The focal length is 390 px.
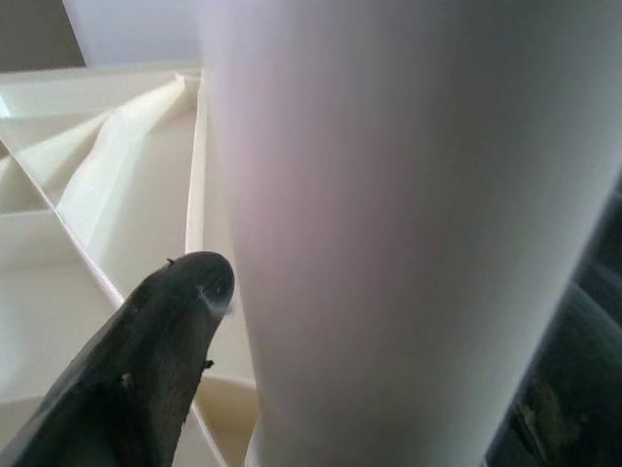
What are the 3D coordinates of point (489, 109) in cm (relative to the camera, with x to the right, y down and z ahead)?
(2.8, -1.9, 6.2)

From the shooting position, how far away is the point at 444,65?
0.201 feet

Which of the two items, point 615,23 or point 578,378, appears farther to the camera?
point 615,23

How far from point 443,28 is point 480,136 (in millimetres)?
18

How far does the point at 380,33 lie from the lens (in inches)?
2.65

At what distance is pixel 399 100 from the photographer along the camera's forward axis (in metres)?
0.066

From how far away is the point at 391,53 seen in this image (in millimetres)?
66

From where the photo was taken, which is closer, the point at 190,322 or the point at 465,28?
the point at 465,28

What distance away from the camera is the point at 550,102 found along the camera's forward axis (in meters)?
0.067

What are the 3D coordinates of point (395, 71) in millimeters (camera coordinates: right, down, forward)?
(14, -27, 66)

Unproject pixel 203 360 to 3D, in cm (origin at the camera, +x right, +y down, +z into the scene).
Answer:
(-2.0, 2.5, 7.5)

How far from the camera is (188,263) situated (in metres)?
0.083

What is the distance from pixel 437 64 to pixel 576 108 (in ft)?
0.103

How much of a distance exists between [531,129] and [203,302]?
0.068m

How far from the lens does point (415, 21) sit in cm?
6.2

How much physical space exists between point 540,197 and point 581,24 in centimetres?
3.0

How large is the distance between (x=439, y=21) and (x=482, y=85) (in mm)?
12

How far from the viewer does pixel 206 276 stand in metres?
0.079

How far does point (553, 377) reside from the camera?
0.061 metres

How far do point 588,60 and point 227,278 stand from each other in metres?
0.080
